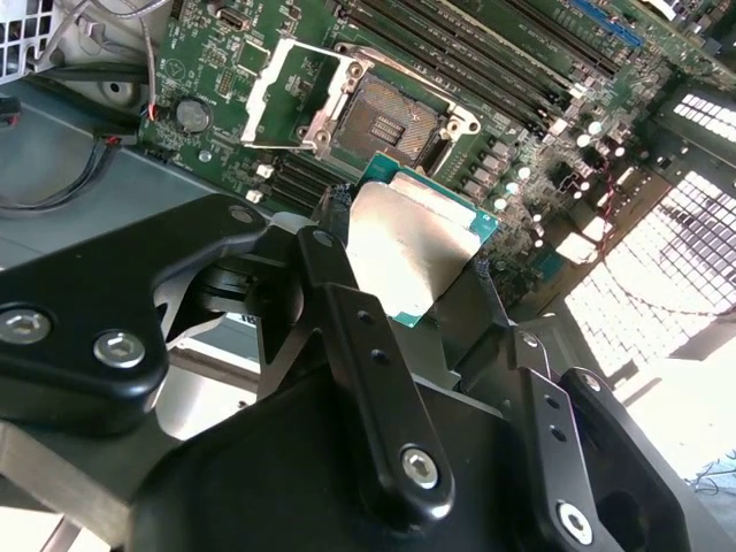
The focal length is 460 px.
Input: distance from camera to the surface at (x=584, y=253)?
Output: approximately 31.0 centimetres
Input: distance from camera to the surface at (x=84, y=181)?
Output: approximately 24.3 centimetres
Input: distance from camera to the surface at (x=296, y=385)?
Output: approximately 7.5 centimetres
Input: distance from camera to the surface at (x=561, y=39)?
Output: approximately 25.7 centimetres
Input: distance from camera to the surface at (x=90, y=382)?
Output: approximately 5.7 centimetres
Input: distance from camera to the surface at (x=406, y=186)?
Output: approximately 13.8 centimetres
